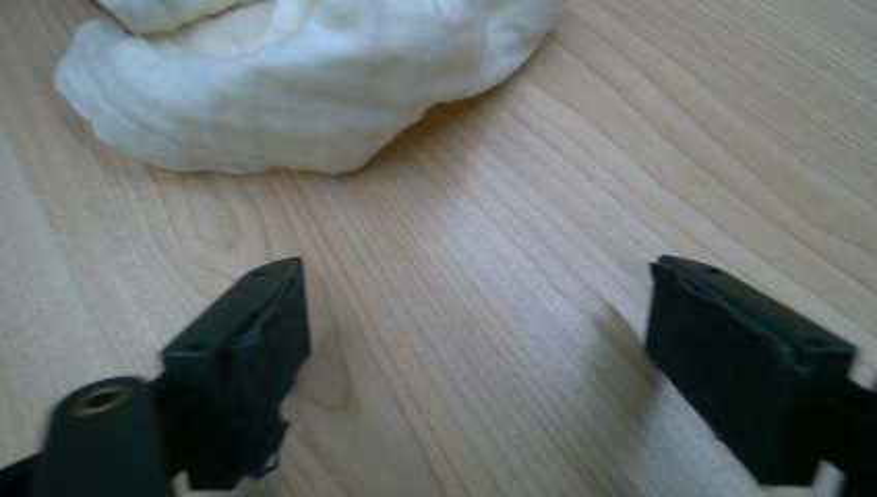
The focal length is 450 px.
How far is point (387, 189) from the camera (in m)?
0.121
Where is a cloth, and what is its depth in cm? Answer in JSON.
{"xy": [311, 94], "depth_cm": 10.1}
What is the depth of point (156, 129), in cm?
10.8
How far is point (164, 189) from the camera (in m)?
0.119
